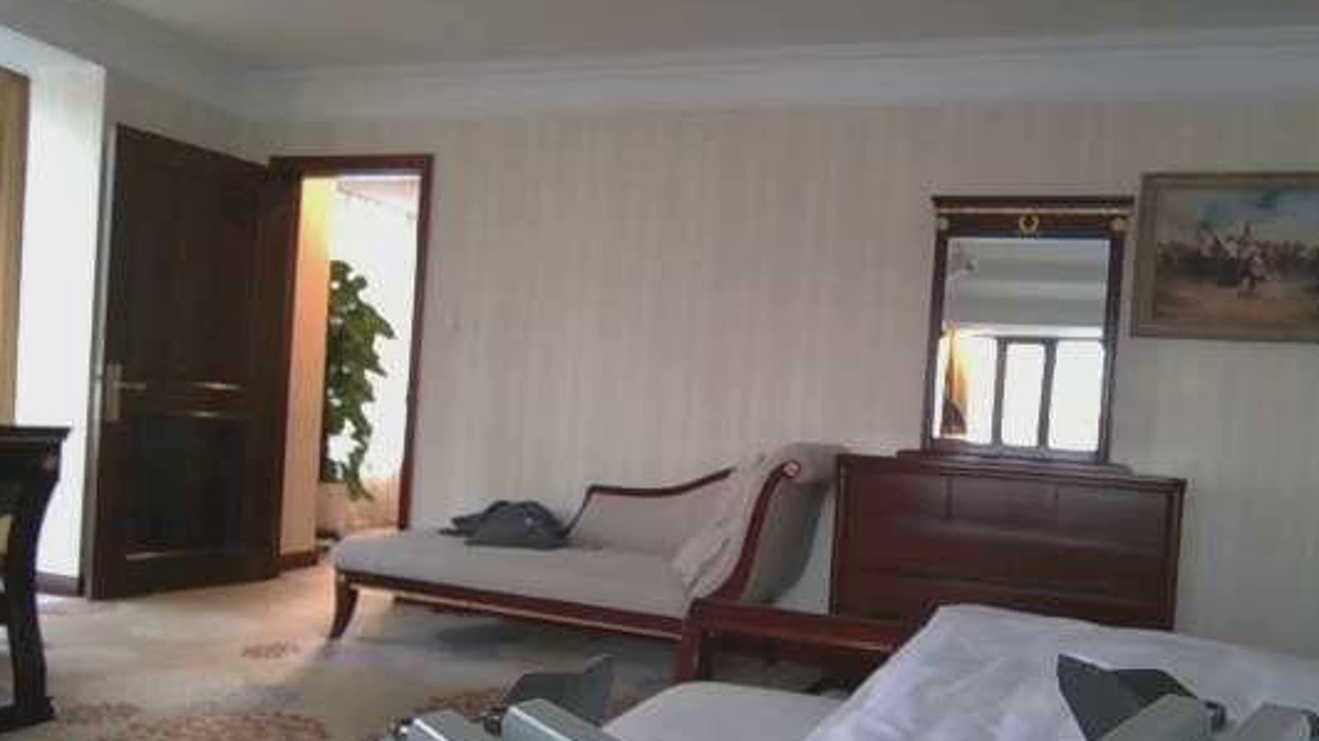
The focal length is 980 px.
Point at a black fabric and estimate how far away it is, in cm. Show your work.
Pixel: (524, 524)
Edges: (474, 525), (559, 525)
Apparent size = 559 - 474 = 85 px
Real size: about 33.2 cm
Distance = focal length * real size / apparent size = 980 * 33.2 / 85 = 382.8 cm
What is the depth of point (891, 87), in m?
3.74
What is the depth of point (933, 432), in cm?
367.7
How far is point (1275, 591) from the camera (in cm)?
337.9
